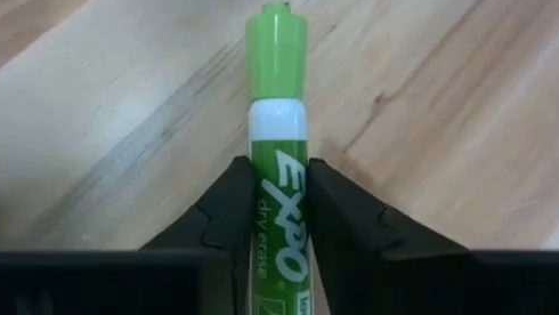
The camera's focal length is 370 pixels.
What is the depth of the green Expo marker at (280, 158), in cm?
9.9
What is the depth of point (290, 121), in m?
0.100
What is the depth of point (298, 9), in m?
0.136
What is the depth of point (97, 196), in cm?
11.6
